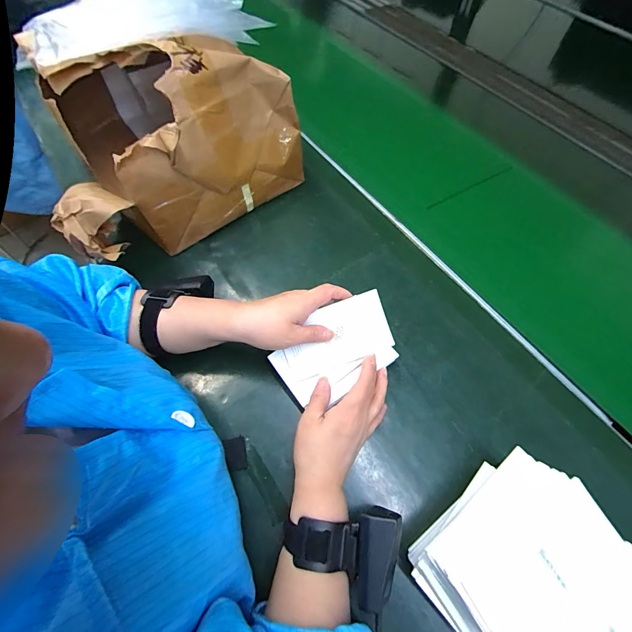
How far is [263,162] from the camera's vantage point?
0.469 meters

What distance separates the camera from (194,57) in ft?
1.216

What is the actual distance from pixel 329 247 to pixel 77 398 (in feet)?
1.165

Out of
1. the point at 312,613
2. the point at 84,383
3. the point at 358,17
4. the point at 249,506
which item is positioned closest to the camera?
the point at 84,383

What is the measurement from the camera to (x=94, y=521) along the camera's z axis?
0.177 m

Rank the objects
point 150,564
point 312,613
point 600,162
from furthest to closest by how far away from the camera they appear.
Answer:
point 600,162, point 312,613, point 150,564

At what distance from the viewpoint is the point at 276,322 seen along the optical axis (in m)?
0.334

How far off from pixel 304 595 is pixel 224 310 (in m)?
0.254

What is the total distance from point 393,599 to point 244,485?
0.562ft

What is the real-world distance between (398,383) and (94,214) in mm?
396

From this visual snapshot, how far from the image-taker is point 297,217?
1.680 feet

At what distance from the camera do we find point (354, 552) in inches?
11.08

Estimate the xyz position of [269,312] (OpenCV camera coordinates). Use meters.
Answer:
(-0.046, -0.004, 0.337)

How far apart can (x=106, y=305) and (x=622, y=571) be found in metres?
0.495

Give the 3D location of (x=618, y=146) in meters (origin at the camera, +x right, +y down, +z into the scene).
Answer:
(0.547, -0.306, 0.611)

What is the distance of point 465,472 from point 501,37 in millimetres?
1470

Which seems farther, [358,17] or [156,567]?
[358,17]

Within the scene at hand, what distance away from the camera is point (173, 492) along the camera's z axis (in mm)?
234

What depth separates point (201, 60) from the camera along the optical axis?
374 millimetres

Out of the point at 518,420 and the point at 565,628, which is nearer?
the point at 565,628

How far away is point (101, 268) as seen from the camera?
372 millimetres

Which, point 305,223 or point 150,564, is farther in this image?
point 305,223

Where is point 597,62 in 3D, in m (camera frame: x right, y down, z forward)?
(0.876, -0.788, 1.051)
